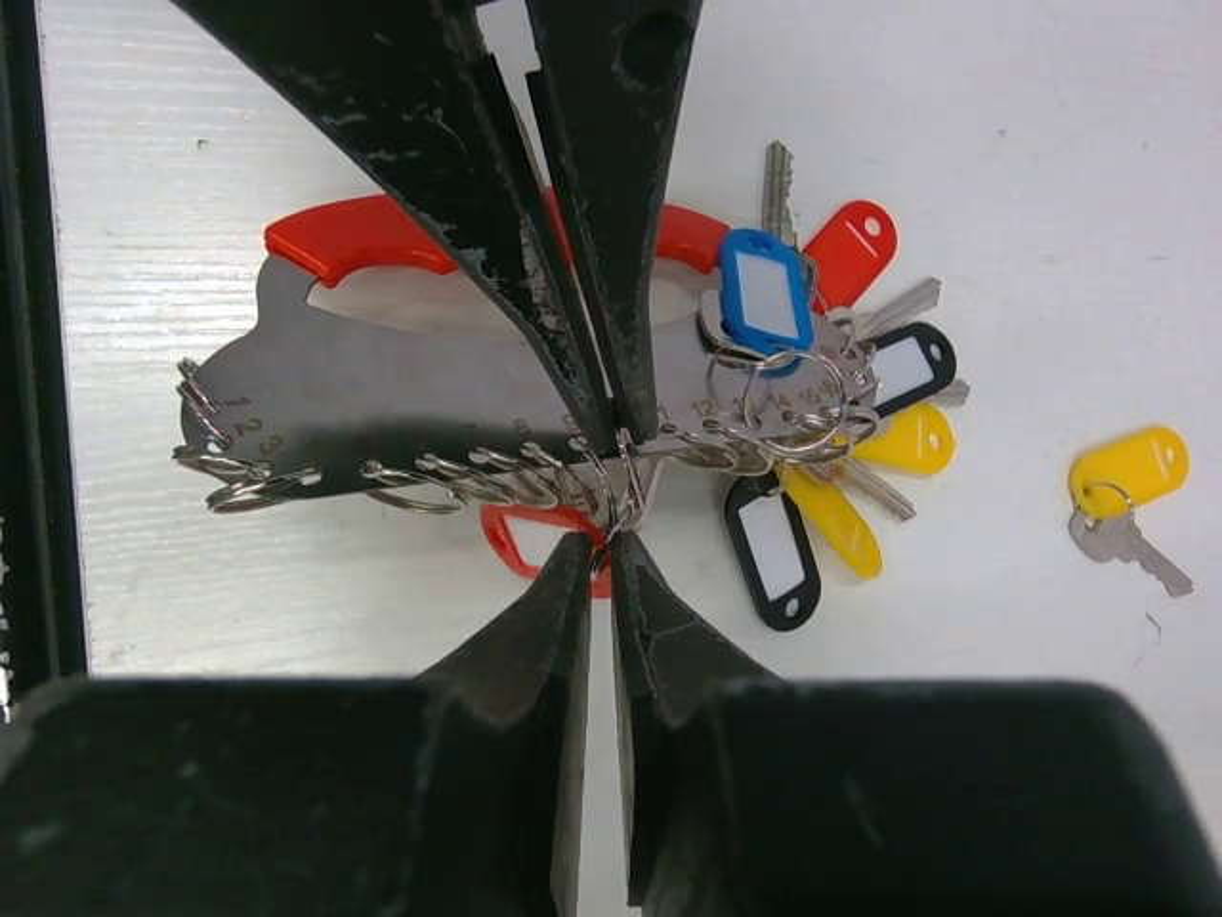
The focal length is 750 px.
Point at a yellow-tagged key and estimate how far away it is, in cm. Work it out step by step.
Position in the image: (1142, 467)
Opposite edges: (1117, 442), (1142, 504)
Apparent size = √((1142 - 1117)² + (504 - 442)²) = 67 px
Real size ≈ 2.1 cm
Distance = focal length × real size / apparent size = 750 × 2.1 / 67 = 23.5 cm
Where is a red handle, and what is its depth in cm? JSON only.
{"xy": [333, 239], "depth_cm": 16.9}
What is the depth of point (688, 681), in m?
0.076
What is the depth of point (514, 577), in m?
0.192
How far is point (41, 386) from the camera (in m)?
0.169
